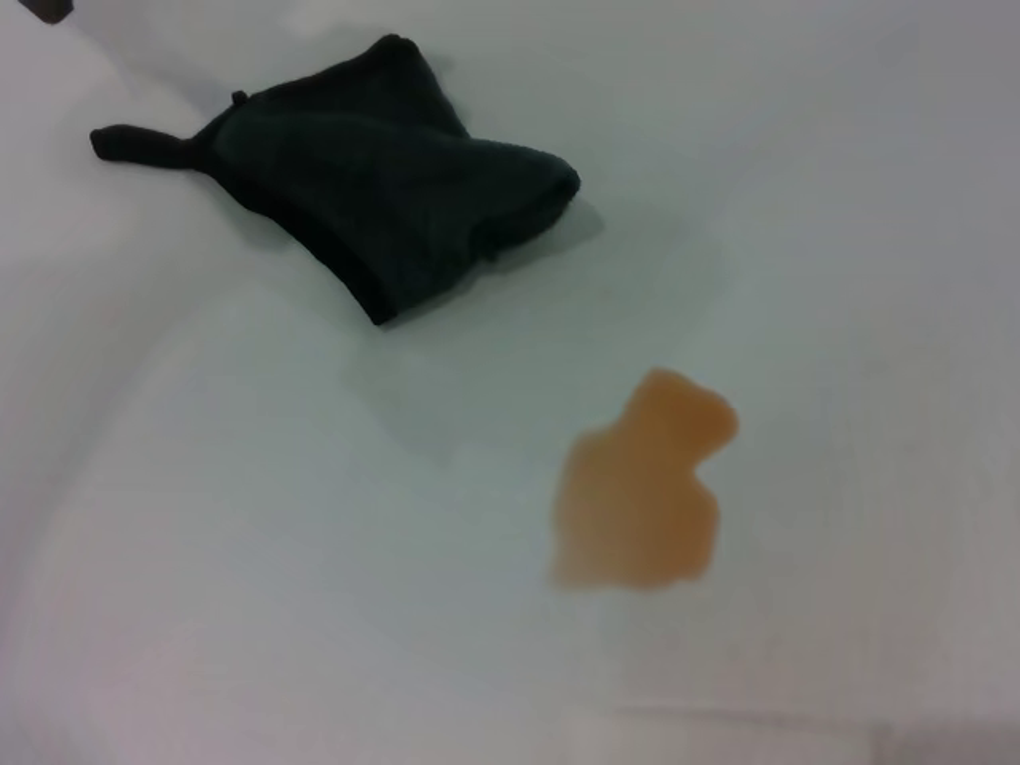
How wide is the stains from the gripper's point of view? 2 in.
How long is the stains in reality? 3 in.
Tell me the distance from the camera to the rag. 13 in.
Camera-to-stains range? 11 in.
